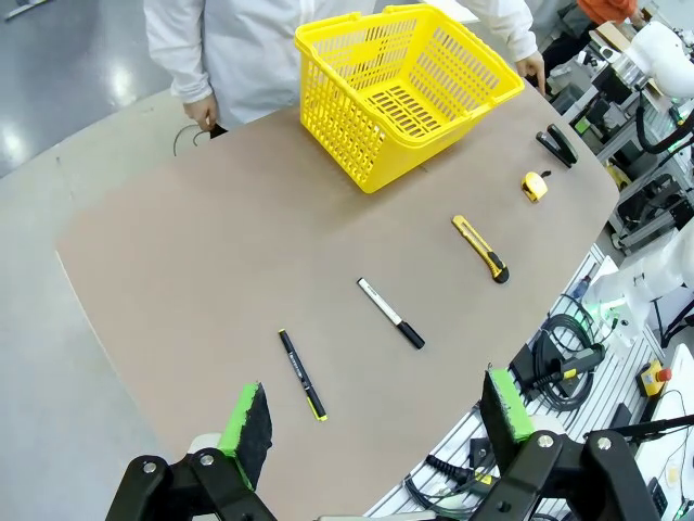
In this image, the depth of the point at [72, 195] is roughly 1.354 m.
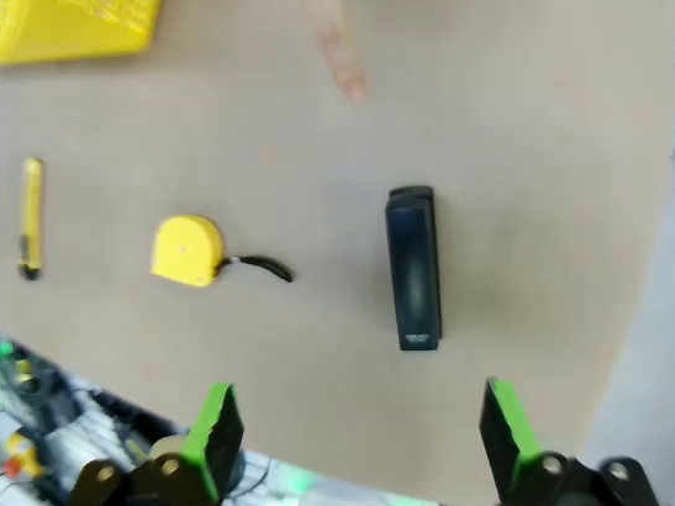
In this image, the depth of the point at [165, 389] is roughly 0.427 m.
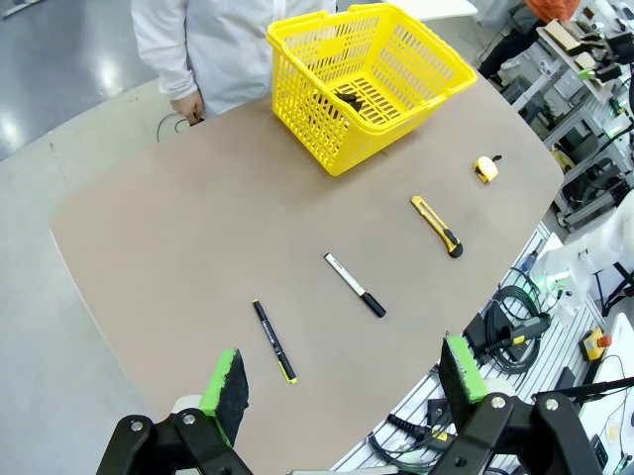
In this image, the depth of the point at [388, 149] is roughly 0.714 m.
